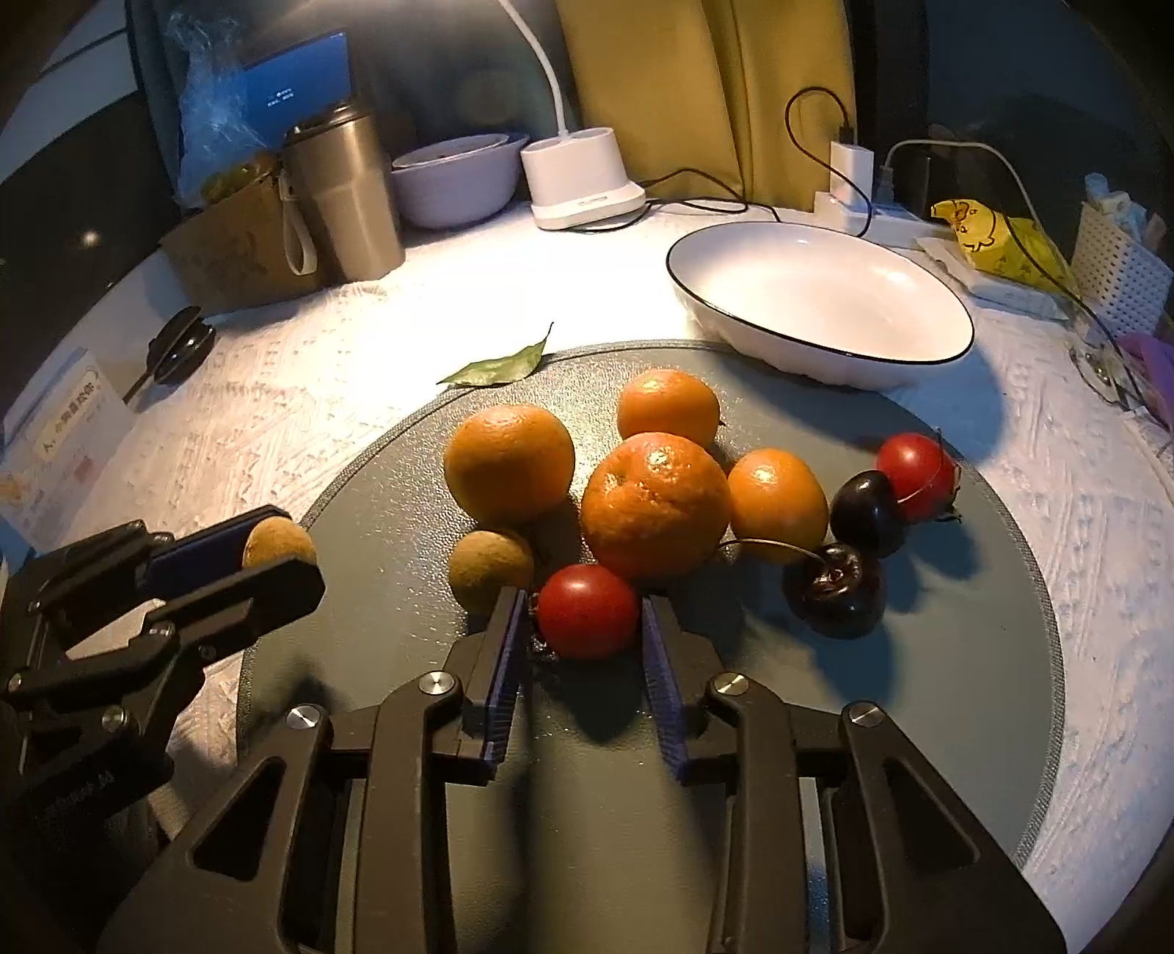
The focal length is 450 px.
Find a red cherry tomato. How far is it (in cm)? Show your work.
Location: (587, 610)
Edges: (587, 563), (587, 660)
Apparent span = 660 - 563 = 97 px
True span ~ 2.6 cm
Depth = focal length * true span / apparent span = 450 * 2.6 / 97 = 12.1 cm
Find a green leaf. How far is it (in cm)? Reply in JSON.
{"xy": [499, 366], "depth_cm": 22.3}
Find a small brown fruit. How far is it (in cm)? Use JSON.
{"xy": [273, 539], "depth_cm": 10.4}
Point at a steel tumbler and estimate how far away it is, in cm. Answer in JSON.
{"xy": [344, 197], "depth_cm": 27.3}
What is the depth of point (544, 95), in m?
0.308
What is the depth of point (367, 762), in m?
0.061
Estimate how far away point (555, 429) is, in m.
0.138
